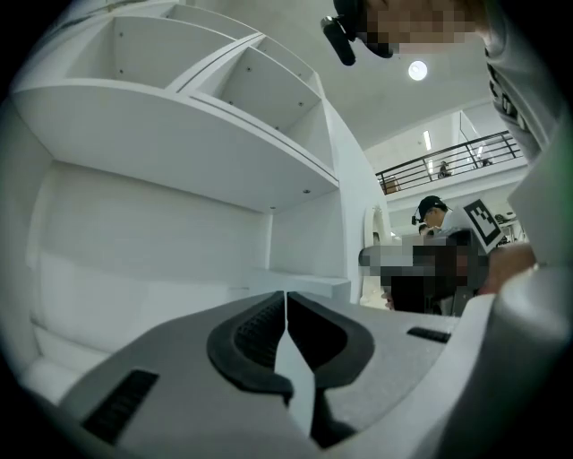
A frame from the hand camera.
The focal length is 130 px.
### Compute the norm of the vector from the spot at pixel (212, 248) to the spot at pixel (376, 197). Report lengths in metres. Format: JSON
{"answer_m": 1.660}

### From the camera's point of view, is the spot at pixel (212, 248) more than 0.2 metres away? Format: JSON
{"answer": true}

### Who is nearer to the camera, the spot at pixel (274, 240) or the spot at pixel (394, 248)? Format: JSON
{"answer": "spot at pixel (394, 248)"}

### How far from the camera would you say the spot at pixel (376, 197) is, in metres? Format: JSON
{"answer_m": 1.372}

### Less than 1.8 metres from the camera: is that where the spot at pixel (358, 150) is? Format: JSON
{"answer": true}

### Which is closest to the camera between the spot at pixel (271, 256) and the spot at pixel (248, 199)? Format: JSON
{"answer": "spot at pixel (248, 199)"}

### Distance, the spot at pixel (274, 240) to the spot at pixel (358, 150), in metres? Format: JSON
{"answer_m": 1.558}

